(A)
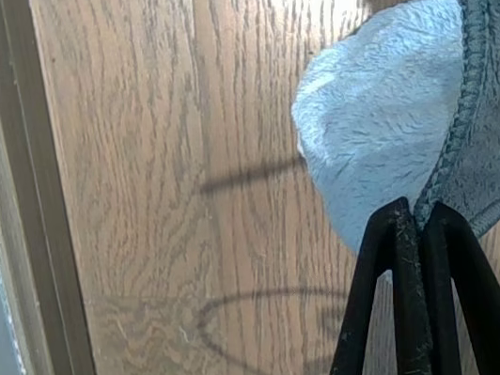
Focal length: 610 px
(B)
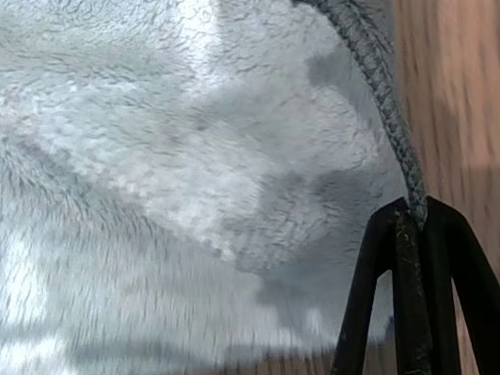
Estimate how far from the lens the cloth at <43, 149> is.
0.186 meters.
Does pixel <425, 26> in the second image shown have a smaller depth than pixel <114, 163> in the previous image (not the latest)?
Yes.
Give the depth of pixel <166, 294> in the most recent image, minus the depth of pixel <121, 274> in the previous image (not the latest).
-0.370 meters.
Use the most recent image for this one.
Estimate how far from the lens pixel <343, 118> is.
0.182 meters.
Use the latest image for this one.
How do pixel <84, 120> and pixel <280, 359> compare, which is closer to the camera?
Pixel <84, 120>.
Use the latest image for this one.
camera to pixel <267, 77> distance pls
0.182 meters.
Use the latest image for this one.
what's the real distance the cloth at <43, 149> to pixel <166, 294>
0.056 meters.
